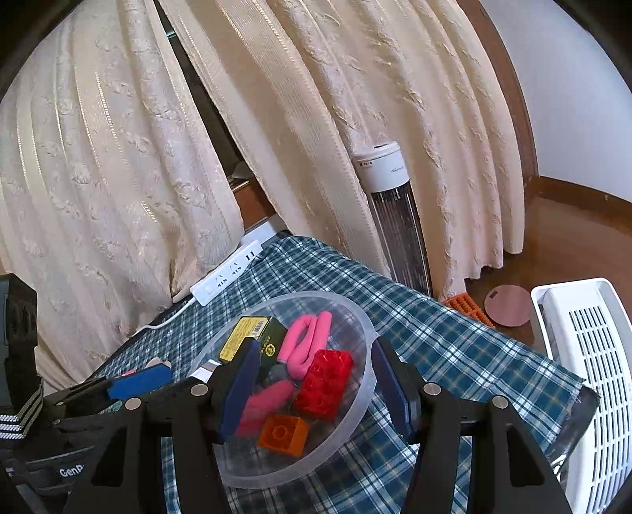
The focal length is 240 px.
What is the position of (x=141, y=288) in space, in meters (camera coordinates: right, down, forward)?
(-0.397, 0.022, 0.444)

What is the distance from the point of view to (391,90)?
1.754 ft

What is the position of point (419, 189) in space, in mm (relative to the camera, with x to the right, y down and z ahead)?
(335, -289, 714)

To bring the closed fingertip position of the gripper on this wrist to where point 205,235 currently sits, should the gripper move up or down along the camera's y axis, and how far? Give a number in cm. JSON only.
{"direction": "up", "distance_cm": 11.8}

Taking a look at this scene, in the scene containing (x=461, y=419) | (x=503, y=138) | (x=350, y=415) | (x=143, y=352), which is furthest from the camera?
(x=503, y=138)

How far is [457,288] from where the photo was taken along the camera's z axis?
0.931 m

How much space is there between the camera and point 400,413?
2.82 inches

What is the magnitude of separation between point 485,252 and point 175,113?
1.317 meters

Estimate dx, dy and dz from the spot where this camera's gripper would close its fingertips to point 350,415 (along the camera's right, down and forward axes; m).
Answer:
(0.020, 0.055, 0.013)

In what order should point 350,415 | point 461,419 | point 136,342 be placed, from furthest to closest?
1. point 136,342
2. point 350,415
3. point 461,419

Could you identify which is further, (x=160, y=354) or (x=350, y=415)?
(x=160, y=354)

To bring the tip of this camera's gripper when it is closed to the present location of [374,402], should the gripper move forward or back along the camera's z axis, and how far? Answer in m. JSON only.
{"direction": "forward", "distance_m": 0.044}

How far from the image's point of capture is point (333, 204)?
52.9cm

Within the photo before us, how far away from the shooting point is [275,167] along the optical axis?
532 millimetres

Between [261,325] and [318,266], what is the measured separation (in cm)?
17.1

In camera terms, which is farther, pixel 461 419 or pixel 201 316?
pixel 201 316

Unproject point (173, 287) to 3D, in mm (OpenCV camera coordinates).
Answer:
(-347, 23, 512)

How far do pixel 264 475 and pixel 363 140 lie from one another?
66.0cm

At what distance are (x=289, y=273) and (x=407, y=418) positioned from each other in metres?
0.362

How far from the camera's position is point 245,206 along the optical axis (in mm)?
570

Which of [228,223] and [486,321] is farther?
[486,321]

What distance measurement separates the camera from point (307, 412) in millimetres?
176

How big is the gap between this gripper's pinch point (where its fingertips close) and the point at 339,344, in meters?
0.121

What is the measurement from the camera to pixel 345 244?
58.9 cm

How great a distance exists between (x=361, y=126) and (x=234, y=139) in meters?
0.325

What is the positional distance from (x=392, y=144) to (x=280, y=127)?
252mm

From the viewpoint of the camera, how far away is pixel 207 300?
47.2cm
